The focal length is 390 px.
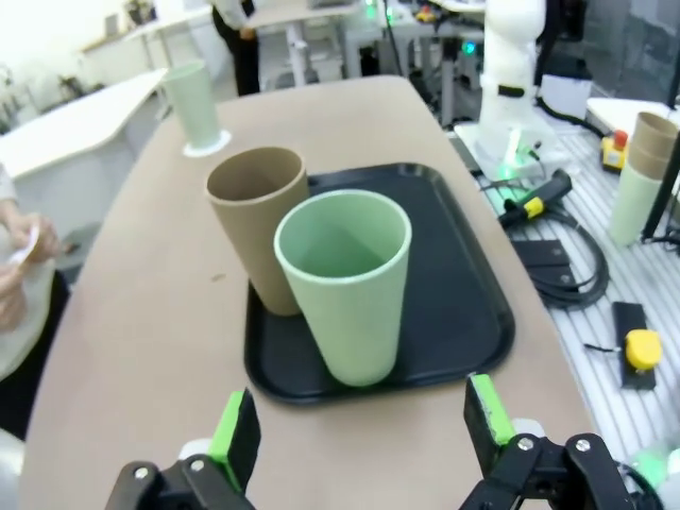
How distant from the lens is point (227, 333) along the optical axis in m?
0.394

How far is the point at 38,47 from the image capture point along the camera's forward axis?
3088mm

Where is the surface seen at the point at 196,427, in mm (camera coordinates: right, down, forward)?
(-134, 155, 322)

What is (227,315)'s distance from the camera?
411mm

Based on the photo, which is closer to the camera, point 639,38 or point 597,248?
point 597,248

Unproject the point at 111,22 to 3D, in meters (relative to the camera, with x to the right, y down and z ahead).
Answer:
(-2.548, -2.650, 3.172)

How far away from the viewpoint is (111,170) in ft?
3.811

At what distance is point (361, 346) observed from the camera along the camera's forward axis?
27.3 centimetres

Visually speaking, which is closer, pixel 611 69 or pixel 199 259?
pixel 199 259

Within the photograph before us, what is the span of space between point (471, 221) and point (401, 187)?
113 mm

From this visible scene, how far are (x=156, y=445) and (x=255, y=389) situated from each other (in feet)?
0.375

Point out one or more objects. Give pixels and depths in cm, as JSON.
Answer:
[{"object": "mint cup", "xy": [351, 288], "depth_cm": 21.7}]

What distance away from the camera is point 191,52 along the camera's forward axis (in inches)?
131.67

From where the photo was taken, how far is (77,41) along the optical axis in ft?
10.624

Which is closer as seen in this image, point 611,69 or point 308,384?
point 308,384

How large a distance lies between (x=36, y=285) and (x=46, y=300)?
0.036 meters

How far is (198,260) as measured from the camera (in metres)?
0.477

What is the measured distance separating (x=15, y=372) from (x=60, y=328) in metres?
0.176
